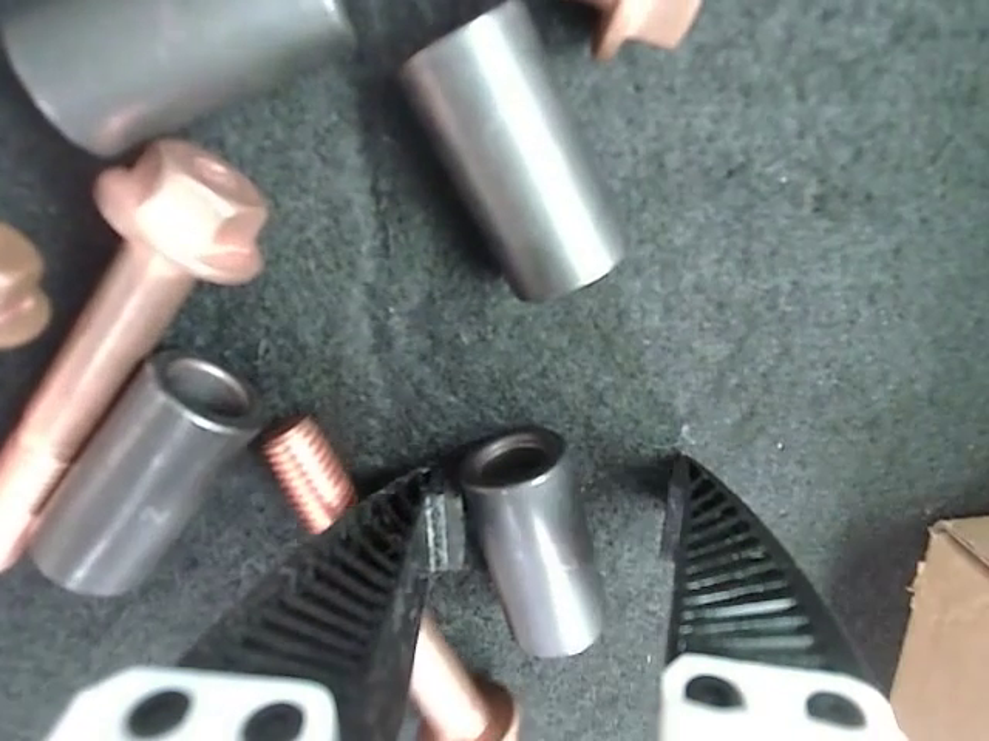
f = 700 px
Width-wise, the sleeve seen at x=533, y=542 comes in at 2 cm.
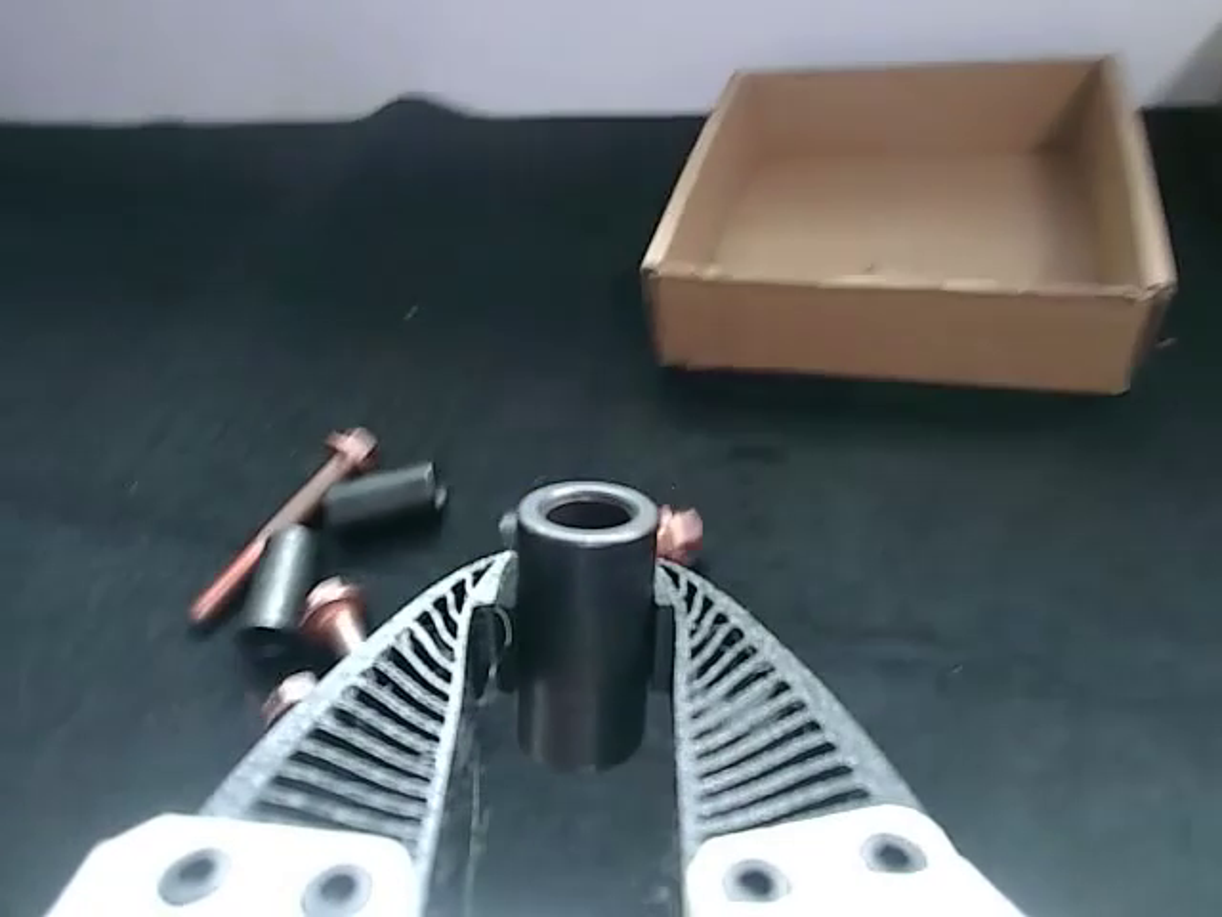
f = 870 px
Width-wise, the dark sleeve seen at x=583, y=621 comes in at 2 cm.
